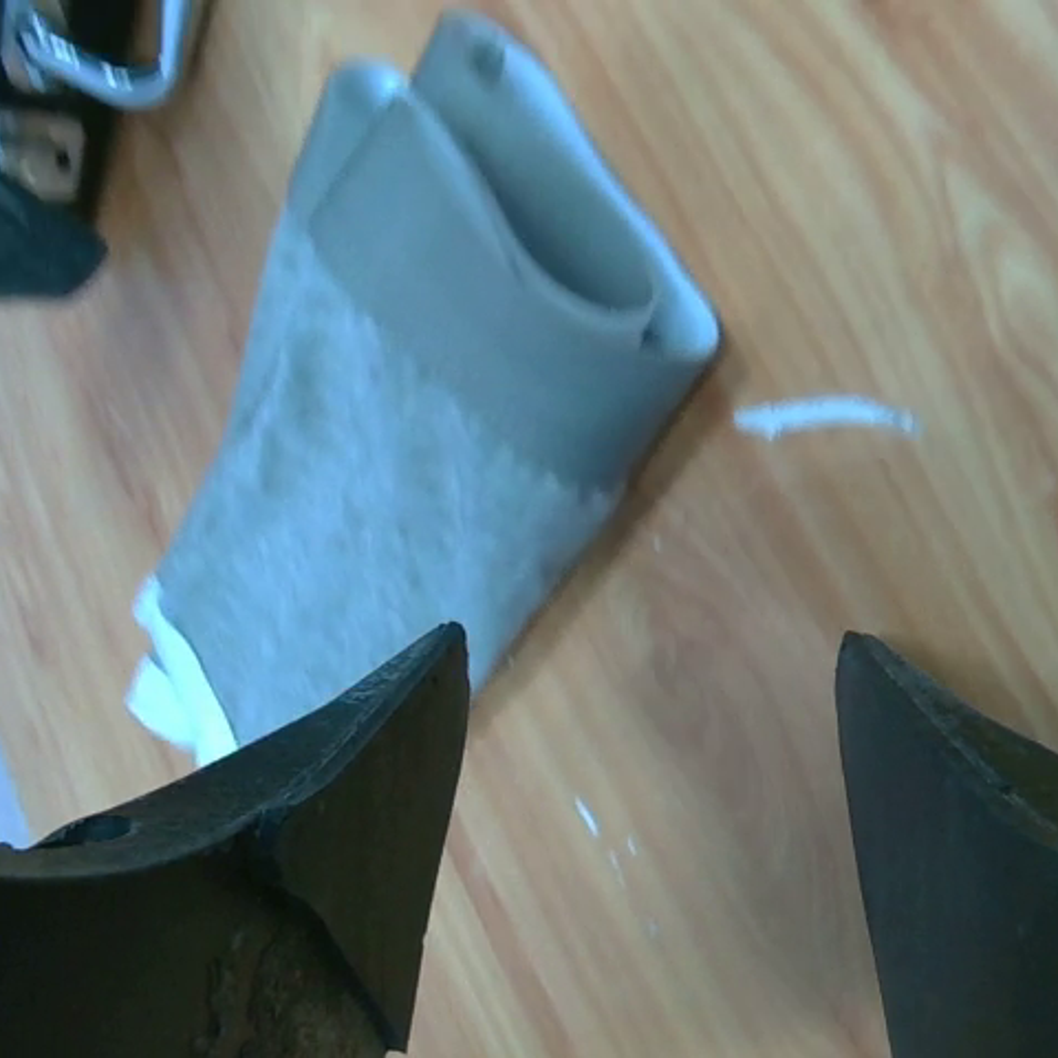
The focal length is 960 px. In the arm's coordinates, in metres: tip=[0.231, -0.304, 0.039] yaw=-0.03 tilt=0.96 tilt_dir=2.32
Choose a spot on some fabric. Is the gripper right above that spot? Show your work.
Fabric: pixel (479, 351)
Spot straight below the gripper: (757, 612)
Error right in the picture ≈ -0.037 m
Error up in the picture ≈ 0.044 m
Picture right, in the arm's axes = (cos(yaw), sin(yaw)) = (cos(-0.03), sin(-0.03)) = (1.000, -0.030)
Picture up, in the arm's axes = (-sin(yaw), cos(yaw)) = (0.030, 1.000)
Move = error right × picture right + error up × picture up = -0.037 × (1.000, -0.030) + 0.044 × (0.030, 1.000) = (-0.036, 0.045) m
Goal = tip + move = (0.231, -0.304) + (-0.036, 0.045) = (0.195, -0.259) m
Distance to move = √((-0.036)² + 0.045²) = 0.058 m
Lined up (within 0.02 m)? 0.058 ≥ 0.02, so no
